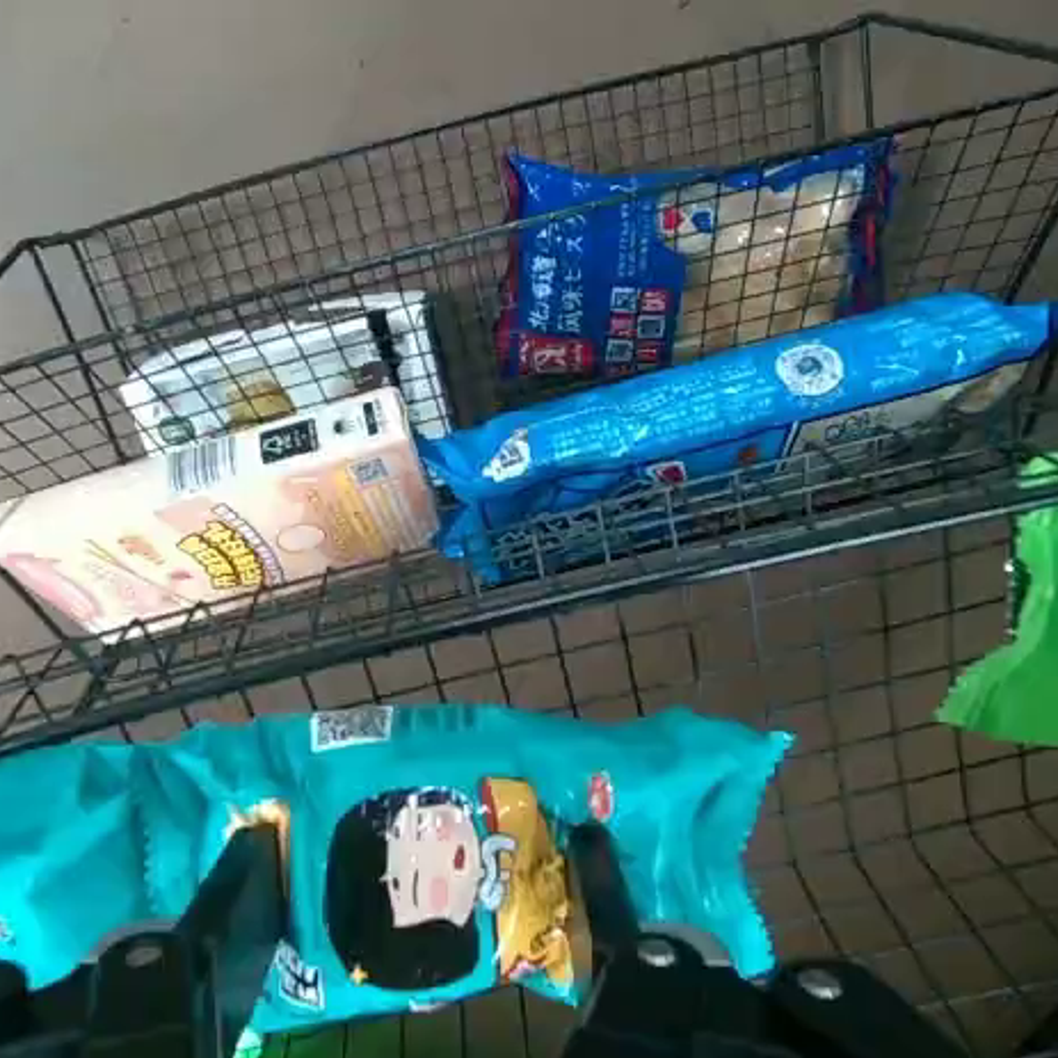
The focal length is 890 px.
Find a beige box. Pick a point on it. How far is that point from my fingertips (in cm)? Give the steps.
Where the fingertips would meet: pixel (427, 862), depth ≈ 15.6 cm
Beige box: pixel (215, 519), depth ≈ 32.1 cm
Ahead = object depth - fingertip depth = 32.1 - 15.6 = 16.5 cm
Right of the fingertips ≈ -8.6 cm
Down from the fingertips ≈ -6.6 cm
Straight-line distance = √(ahead² + right² + down²) = √(16.5² + (-8.6)² + (-6.6)²) = 19.7 cm
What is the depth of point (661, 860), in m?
0.149
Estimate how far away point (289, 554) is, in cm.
34.6
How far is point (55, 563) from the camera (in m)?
0.322
